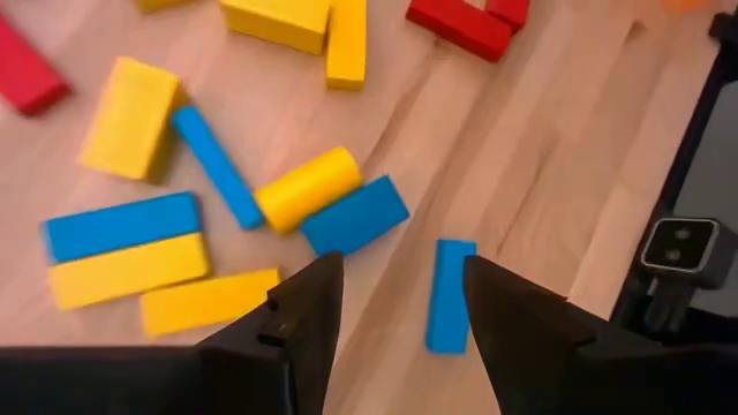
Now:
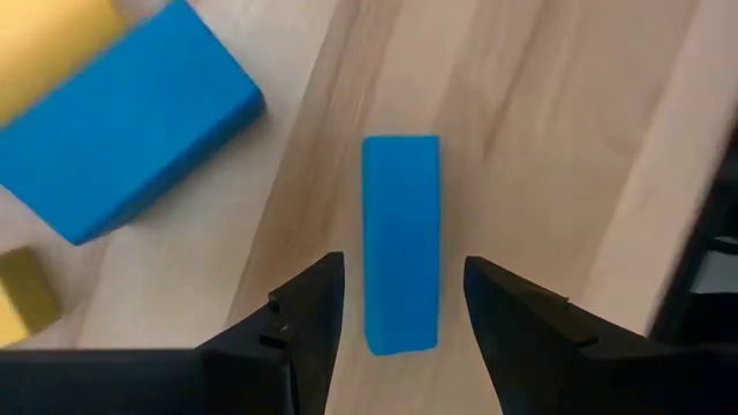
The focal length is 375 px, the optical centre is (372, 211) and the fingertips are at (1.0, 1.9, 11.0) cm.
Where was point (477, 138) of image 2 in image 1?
[493, 247]
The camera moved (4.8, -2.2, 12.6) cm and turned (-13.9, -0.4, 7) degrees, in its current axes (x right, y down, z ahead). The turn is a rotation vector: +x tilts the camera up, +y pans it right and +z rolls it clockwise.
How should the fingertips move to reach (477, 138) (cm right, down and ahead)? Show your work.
In image 1: (493, 247)
Lens distortion: small
With the camera's turn undone = (493, 247) rotated by (13.9, 0.4, -7) degrees = (495, 140)
Disparity in x = 495 − 477 = 18 px
Pixels from centre = 495 − 372 = 123 px
Depth = (focal length × move right − pixels from centre × move ahead) ÷ disparity = (375 × 4.8 − 123 × 12.6) ÷ 18 = (1800 − 1549.8) ÷ 18 = 250.2 ÷ 18 = 13.9 cm
Right of the camera = (x − centre x) × depth ÷ focal length = (477 − 372) × 13.9 ÷ 375 = 3.9 cm
Down from the camera = (y − centre y) × depth ÷ focal length = (138 − 211) × 13.9 ÷ 375 = -2.7 cm
From the fingertips = (right, down, depth) − fingertips = (3.9, -2.7, 13.9) − (1.0, 1.9, 11.0) = (2.9, -4.6, 2.9) cm
Between the fingers? no
